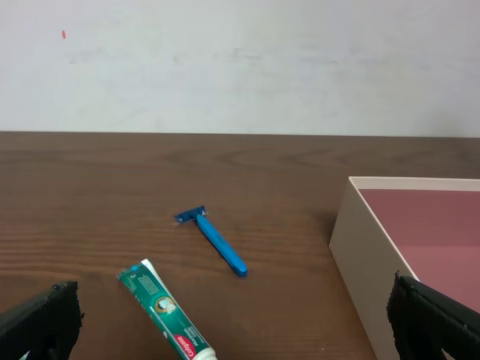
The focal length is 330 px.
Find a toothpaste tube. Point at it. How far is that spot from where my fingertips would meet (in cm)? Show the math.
Where the fingertips would meet: pixel (224, 295), depth ≈ 9.5 cm
Toothpaste tube: pixel (140, 279), depth ≈ 29.8 cm
Ahead = object depth - fingertip depth = 29.8 - 9.5 = 20.3 cm
Right of the fingertips ≈ -7.9 cm
Down from the fingertips ≈ 5.7 cm
Distance = √(ahead² + right² + down²) = √(20.3² + (-7.9)² + 5.7²) = 22.5 cm
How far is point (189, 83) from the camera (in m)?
0.568
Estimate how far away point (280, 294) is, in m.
0.308
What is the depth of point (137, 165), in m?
0.506
